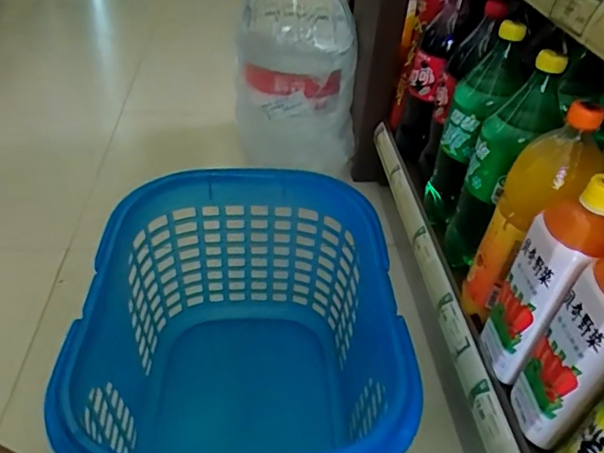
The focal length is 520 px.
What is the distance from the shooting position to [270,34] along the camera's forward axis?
1.044 meters

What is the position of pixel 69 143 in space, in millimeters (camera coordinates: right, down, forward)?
(-523, -187, 1183)

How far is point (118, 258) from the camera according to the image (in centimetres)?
61.4

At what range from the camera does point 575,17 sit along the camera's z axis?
47.7 cm

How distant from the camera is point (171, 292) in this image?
76.9 centimetres

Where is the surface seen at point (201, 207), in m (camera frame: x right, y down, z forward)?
(-0.134, -0.025, 0.707)

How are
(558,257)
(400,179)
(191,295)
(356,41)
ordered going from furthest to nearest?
(356,41) > (400,179) > (191,295) > (558,257)

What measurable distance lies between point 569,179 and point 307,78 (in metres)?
0.630

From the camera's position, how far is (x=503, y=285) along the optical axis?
1.839 ft

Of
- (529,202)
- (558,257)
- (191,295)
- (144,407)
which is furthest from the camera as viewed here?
(191,295)

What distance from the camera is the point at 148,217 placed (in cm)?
66.9

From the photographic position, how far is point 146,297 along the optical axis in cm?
71.3

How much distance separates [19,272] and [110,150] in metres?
0.378

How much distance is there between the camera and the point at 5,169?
4.224 feet

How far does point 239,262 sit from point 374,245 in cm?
24.2

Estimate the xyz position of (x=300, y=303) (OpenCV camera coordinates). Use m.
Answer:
(-0.002, 0.121, 0.822)

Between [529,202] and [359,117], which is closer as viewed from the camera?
[529,202]

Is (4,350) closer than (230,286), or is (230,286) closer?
(230,286)

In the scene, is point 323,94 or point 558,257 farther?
point 323,94

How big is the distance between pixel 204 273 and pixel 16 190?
745 millimetres

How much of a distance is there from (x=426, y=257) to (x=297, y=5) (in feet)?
1.856

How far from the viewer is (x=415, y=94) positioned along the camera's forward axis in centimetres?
84.0

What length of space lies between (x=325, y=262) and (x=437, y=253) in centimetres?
16.5
